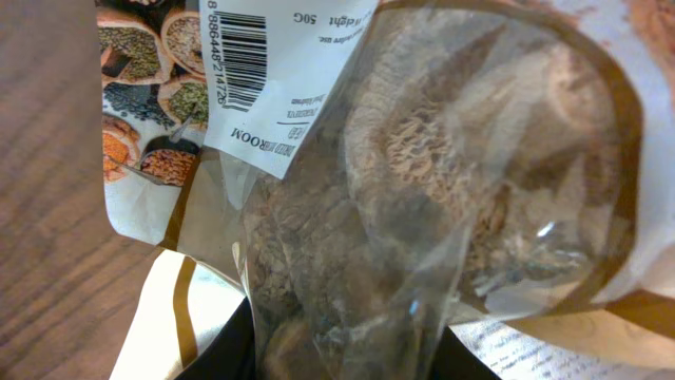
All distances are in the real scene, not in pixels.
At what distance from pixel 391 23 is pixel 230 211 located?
6.4 centimetres

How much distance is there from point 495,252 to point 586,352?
0.041 m

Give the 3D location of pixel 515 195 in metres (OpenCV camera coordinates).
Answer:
(0.047, 0.002, 0.088)

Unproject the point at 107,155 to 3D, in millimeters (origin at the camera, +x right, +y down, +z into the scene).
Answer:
(-63, -9, 94)

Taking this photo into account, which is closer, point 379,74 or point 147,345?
point 379,74

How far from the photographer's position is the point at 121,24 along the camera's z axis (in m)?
0.084

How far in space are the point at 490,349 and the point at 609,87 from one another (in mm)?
76

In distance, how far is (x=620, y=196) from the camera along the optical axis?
8.5 cm

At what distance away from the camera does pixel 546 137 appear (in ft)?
0.276

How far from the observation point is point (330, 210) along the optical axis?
85 millimetres

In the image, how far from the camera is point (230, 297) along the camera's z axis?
4.03 inches

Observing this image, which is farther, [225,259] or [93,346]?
[93,346]

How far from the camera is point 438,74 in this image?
83 mm

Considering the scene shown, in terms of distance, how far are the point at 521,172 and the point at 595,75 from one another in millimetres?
27

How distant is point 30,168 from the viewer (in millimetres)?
107

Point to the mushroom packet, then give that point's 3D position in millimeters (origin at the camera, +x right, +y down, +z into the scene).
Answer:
(443, 190), at (28, 1, 87)

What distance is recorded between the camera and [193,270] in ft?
0.335
